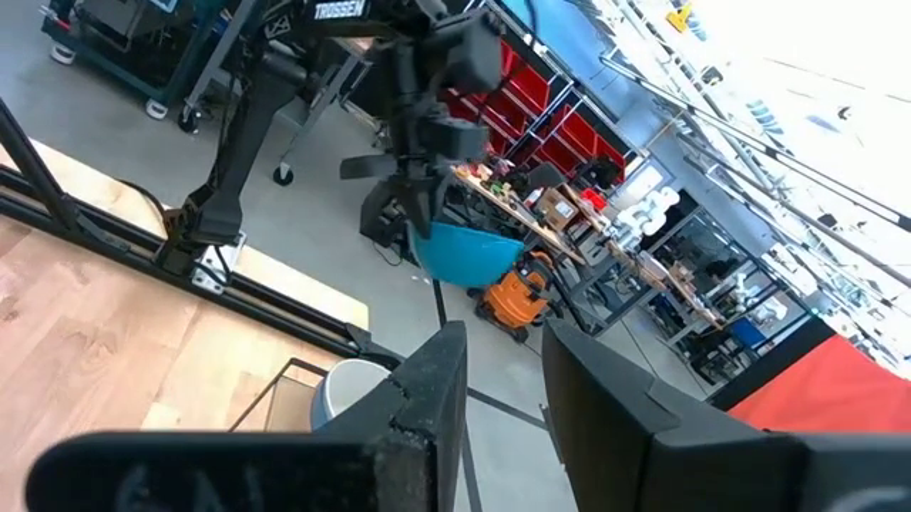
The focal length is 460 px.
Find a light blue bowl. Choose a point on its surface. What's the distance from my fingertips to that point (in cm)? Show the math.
Where the fingertips would meet: at (501, 337), depth ~ 10.9 cm
Light blue bowl: at (466, 256), depth ~ 53.8 cm
Ahead = object depth - fingertip depth = 53.8 - 10.9 = 42.9 cm
Right of the fingertips ~ 0.0 cm
Down from the fingertips ~ -2.2 cm
Total distance = sqrt(ahead**2 + right**2 + down**2) = sqrt(42.9**2 + 0.0**2 + (-2.2)**2) = 43.0 cm
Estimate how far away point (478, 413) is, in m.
2.595
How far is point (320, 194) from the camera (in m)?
3.255
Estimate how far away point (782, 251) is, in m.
5.227
